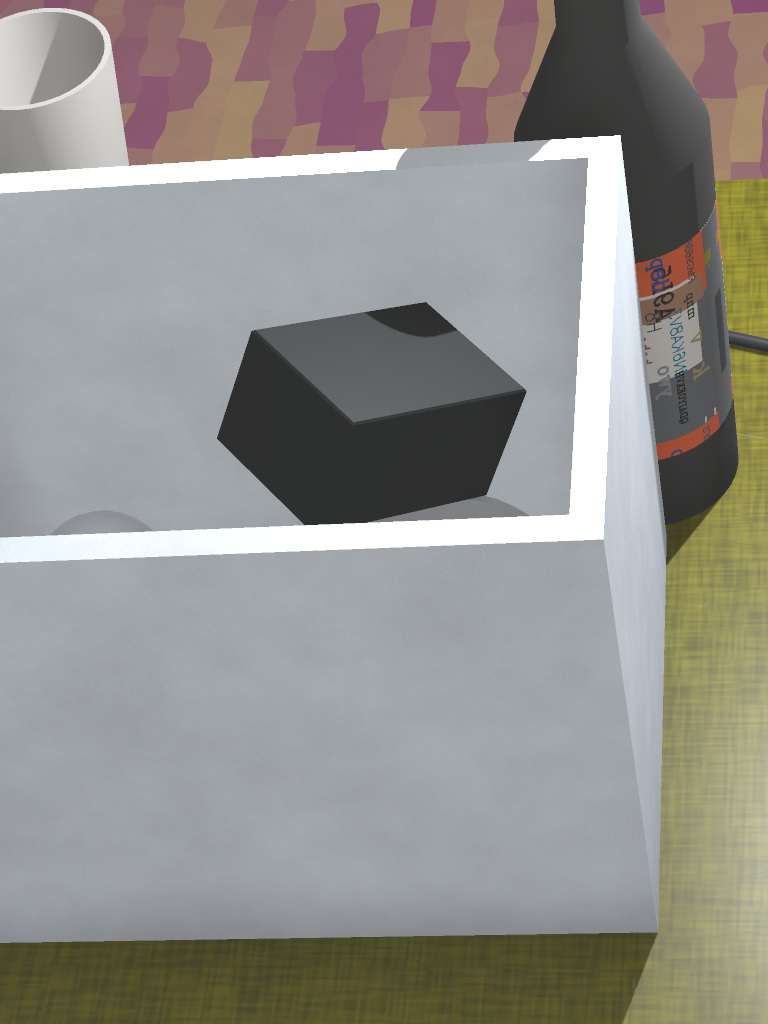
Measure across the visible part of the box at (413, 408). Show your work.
Physical span ≈ 11.2 cm
Edge pixels: (220, 440), (525, 391)
Span in pixels = sqrt((525 - 220)^2 + (440 - 391)^2) = 309 px
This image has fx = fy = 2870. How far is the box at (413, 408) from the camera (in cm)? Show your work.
Distance from the camera = focal length * physical span / span in pixels = 2870 * 11.2 / 309 = 104.0 cm
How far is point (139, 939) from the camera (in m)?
1.108
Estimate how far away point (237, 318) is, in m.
1.120
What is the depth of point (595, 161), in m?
1.044
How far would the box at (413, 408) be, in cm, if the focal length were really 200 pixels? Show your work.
Distance from the camera = focal length * physical span / span in pixels = 200 * 11.2 / 309 = 7.2 cm
